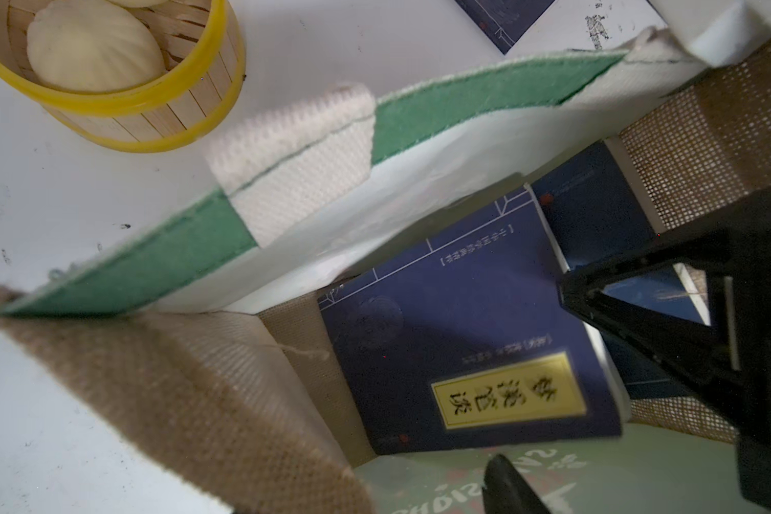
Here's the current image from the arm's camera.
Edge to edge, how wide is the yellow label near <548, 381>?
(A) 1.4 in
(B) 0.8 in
A
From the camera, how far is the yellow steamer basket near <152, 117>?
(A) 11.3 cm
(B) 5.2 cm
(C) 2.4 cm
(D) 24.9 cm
D
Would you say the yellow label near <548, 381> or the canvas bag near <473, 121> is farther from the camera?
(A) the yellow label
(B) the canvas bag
A
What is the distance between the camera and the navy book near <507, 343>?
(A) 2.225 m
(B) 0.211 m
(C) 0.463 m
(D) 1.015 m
B
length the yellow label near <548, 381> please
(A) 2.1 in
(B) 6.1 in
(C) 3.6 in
C
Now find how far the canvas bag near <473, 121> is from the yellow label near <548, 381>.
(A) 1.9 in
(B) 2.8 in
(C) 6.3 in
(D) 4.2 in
C
